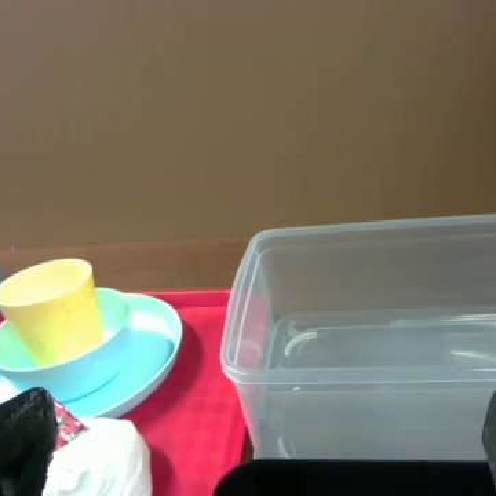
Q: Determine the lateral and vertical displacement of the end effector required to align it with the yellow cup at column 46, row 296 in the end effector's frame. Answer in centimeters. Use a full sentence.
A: In the end effector's frame, pointing the fingers straight at the yellow cup at column 46, row 296 calls for a shift of 18.0 cm to the left and 11.2 cm down.
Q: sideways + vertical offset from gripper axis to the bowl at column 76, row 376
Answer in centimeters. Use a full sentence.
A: To center the bowl at column 76, row 376 on the tool axis, the gripper moves 14.9 cm to the left and 16.1 cm down.
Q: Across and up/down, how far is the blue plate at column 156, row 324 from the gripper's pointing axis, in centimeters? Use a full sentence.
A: In the gripper frame, pointing the fingers straight at the blue plate at column 156, row 324 calls for a shift of 11.0 cm to the left and 17.2 cm down.
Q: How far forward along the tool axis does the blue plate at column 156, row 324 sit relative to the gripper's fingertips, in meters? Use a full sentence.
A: Along the gripper's pointing direction, the blue plate at column 156, row 324 lies ahead of the fingertips by 0.282 m.
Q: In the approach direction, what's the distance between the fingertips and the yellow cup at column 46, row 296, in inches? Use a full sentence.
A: The fingertips would draw level with the yellow cup at column 46, row 296 after a forward move of 9.1 in.
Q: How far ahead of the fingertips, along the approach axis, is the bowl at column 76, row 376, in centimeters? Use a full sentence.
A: The bowl at column 76, row 376 lies ahead of the gripper tips, along the gripper axis, by 19.5 cm.
